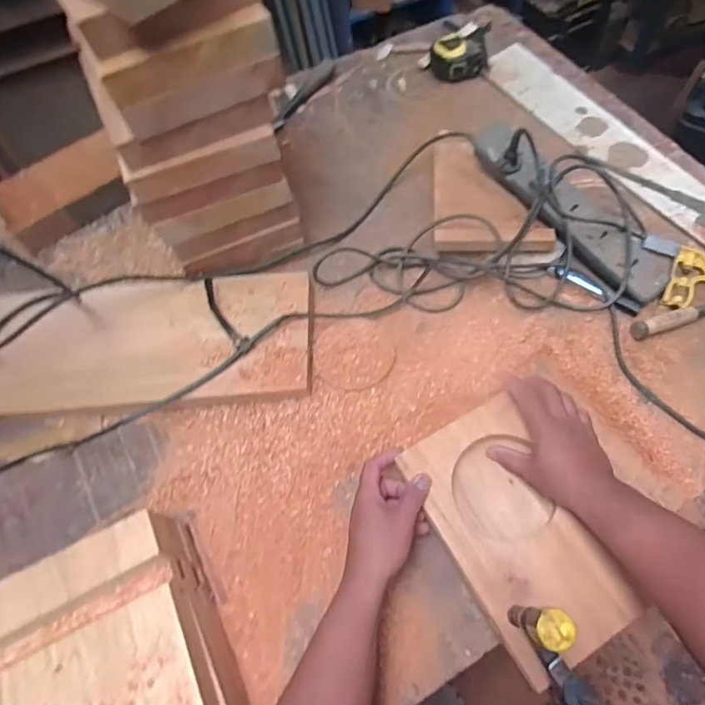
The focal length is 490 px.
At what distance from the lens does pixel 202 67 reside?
0.51 metres

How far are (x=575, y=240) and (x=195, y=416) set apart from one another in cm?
55.6

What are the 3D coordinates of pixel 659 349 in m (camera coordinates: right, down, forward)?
(0.415, -0.004, 0.614)

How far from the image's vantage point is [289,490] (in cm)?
59.4

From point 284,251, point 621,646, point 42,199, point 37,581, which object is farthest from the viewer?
point 621,646

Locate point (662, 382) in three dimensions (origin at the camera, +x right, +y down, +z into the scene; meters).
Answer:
(0.403, 0.039, 0.591)

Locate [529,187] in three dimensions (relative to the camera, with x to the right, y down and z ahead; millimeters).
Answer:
(262, -240, 691)

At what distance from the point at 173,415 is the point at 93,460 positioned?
106mm

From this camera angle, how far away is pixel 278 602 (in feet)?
1.77

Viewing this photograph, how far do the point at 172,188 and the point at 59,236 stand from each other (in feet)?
1.05

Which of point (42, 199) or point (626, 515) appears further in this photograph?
point (42, 199)

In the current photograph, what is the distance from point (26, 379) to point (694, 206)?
0.97 meters

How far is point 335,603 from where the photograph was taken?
0.45 m

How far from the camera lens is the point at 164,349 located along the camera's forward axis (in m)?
0.66

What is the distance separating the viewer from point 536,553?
0.47m

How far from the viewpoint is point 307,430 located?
0.62 m

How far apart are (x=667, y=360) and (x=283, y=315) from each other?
516 millimetres

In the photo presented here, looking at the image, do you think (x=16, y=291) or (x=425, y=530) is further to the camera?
(x=16, y=291)

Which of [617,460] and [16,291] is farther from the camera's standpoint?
[16,291]

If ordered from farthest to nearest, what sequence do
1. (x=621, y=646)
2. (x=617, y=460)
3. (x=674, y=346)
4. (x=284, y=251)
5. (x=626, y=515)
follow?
1. (x=621, y=646)
2. (x=284, y=251)
3. (x=674, y=346)
4. (x=617, y=460)
5. (x=626, y=515)

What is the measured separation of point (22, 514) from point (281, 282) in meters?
0.41

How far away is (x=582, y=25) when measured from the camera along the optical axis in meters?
2.00

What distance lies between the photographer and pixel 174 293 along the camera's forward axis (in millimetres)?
707
